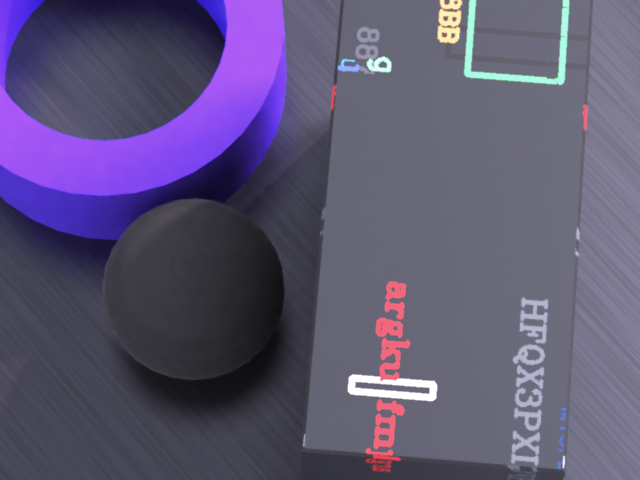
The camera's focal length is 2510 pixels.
(1) At what distance from the camera does the ball @ x=193, y=289 appear? Reply in plain English.
Solution: Estimated at 0.757 meters.
(2) The point at x=480, y=86 is how far from the camera? Reply in plain English.
Solution: I'd estimate 0.621 meters.
(3) So which is further, the point at x=622, y=240 or the point at x=558, y=28? Reply in plain English.
Solution: It's the point at x=622, y=240.
(4) Distance of the point at x=158, y=63 from the lens? Reply in plain English.
Solution: About 0.837 meters.
(5) Let me check the distance from the point at x=311, y=39 to the ball @ x=193, y=289. Reply in plain English.
Solution: 0.122 meters or so.
(6) camera to the point at x=311, y=39 longer than camera to the point at x=489, y=278?
Solution: Yep
(7) How far into the scene is the point at x=439, y=21, counting from the camera? Reply in plain English.
Solution: That's 0.626 meters.
